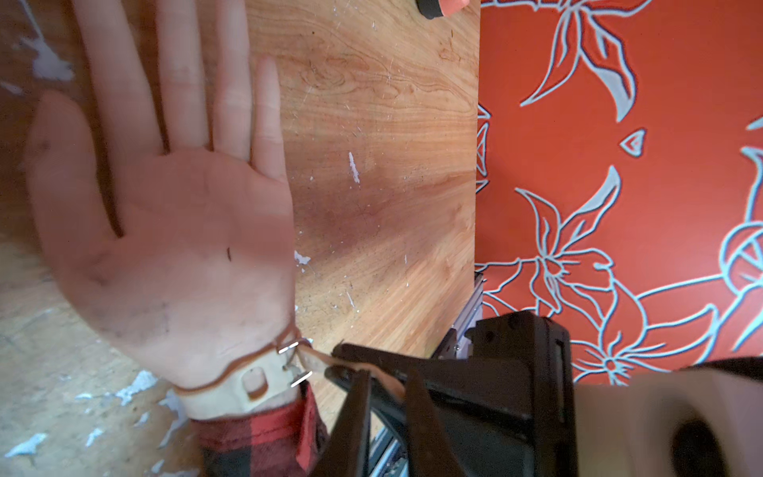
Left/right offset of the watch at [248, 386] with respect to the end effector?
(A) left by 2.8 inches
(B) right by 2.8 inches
(A)
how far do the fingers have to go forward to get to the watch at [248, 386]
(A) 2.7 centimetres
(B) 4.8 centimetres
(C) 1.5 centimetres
(A)
